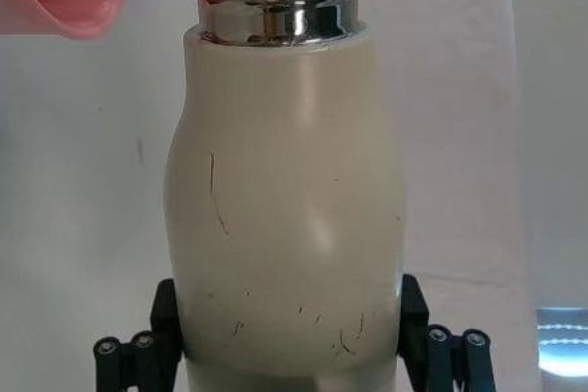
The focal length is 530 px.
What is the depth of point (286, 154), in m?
0.118
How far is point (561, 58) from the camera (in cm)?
66.8
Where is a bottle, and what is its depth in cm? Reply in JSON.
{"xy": [285, 201], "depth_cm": 11.9}
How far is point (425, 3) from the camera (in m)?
0.549
